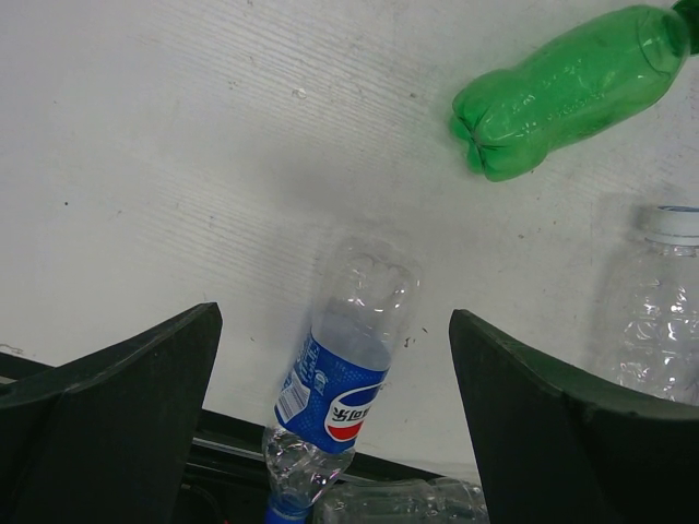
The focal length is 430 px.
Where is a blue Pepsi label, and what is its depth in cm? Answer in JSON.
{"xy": [326, 397], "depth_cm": 27.7}
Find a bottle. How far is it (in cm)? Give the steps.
Location: (613, 66)
Edge pixels: (559, 36), (607, 128)
Size in pixels = sqrt((607 - 559)^2 + (128 - 36)^2) = 104 px
Real size: about 5.8 cm
Depth = focal length * real size / size in pixels = 430 * 5.8 / 104 = 24.0 cm
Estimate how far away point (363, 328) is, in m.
0.28
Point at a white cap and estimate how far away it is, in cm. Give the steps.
Location: (673, 224)
Edge pixels: (672, 206), (672, 243)
Size in pixels = 243 - 206 = 37 px
Real size: about 2.4 cm
Depth = focal length * real size / size in pixels = 430 * 2.4 / 37 = 27.9 cm
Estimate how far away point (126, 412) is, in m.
0.09
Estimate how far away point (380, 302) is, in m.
0.31
